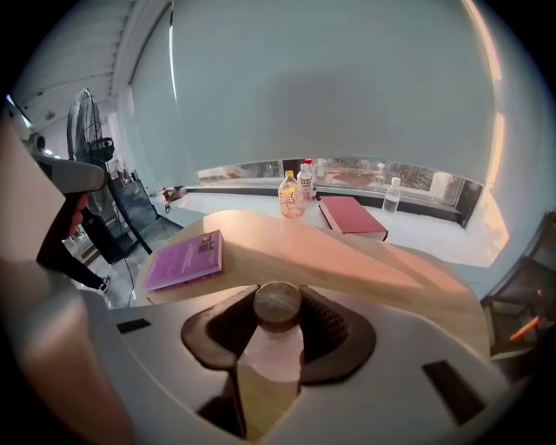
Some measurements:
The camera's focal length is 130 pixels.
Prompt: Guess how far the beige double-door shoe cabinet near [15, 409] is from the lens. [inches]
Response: not found

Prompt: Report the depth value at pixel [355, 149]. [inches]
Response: 15.9

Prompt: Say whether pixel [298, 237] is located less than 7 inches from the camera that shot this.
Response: no

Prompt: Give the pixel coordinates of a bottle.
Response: [291, 195]

